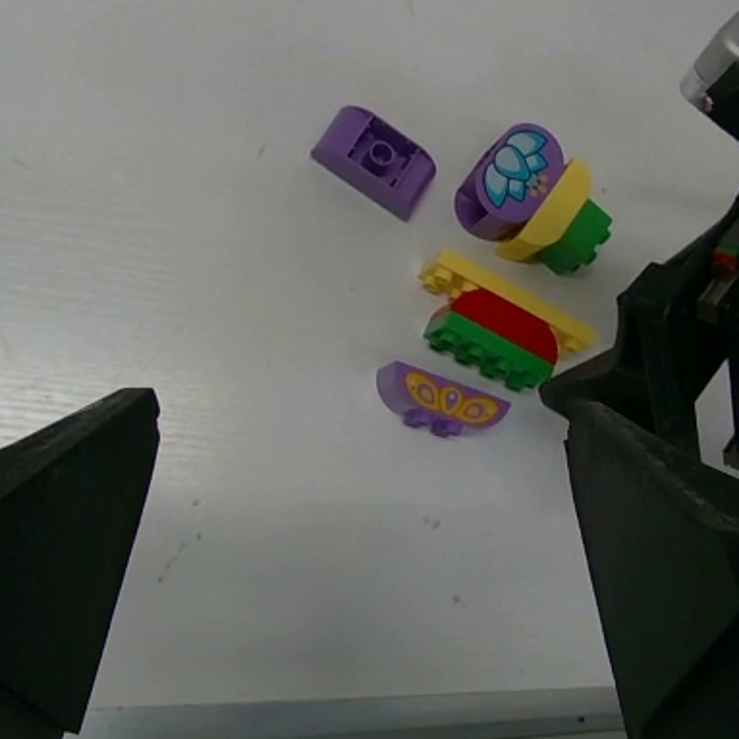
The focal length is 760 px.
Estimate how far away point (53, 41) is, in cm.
37.6
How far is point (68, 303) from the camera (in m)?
0.355
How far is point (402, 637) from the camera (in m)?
0.372
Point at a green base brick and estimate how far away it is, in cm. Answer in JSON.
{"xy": [574, 251], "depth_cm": 41.1}
